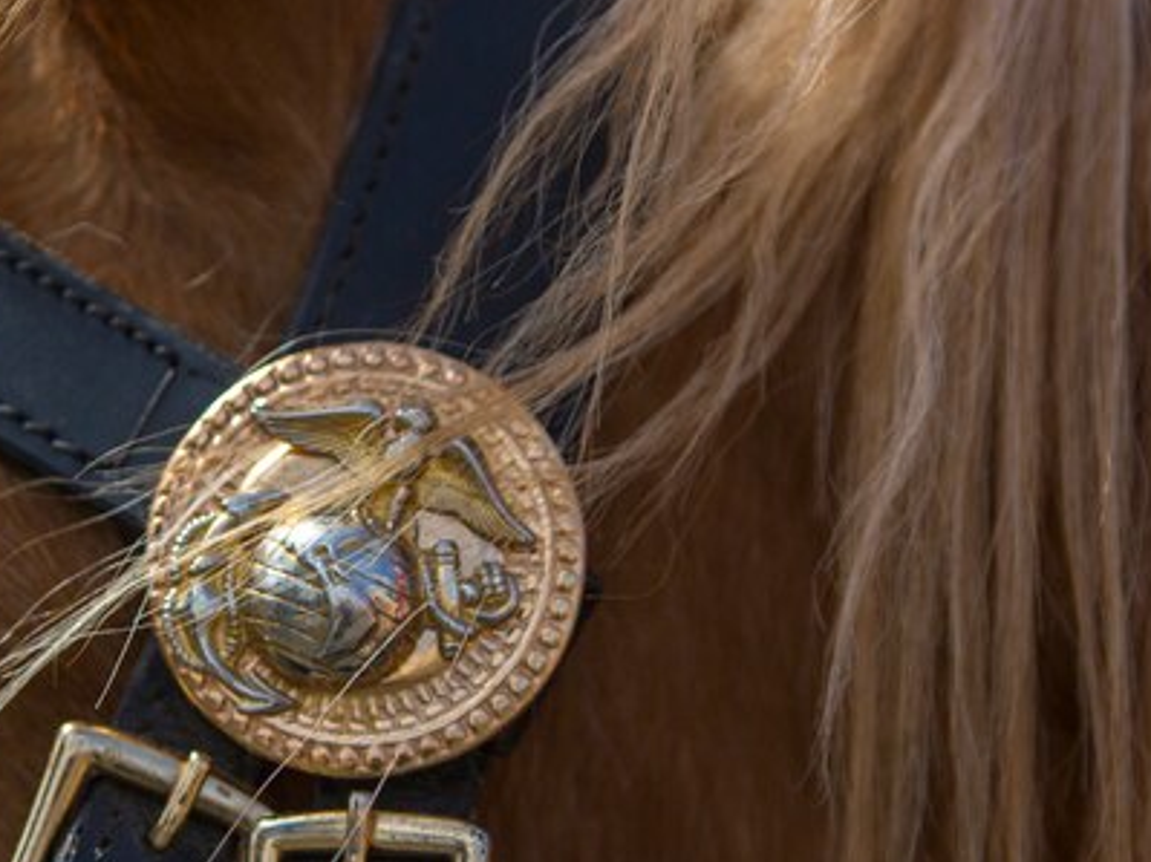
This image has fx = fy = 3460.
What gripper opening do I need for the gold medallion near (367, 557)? ~5.2 cm.
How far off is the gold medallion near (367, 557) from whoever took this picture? ~40.9 cm.
